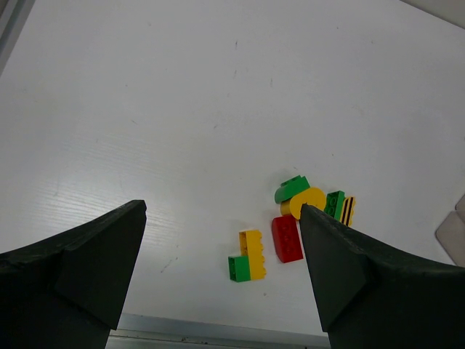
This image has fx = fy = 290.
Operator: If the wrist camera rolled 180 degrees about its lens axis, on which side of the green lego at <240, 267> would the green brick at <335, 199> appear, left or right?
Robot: left
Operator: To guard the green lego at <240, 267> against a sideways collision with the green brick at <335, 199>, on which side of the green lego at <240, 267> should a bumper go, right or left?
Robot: right
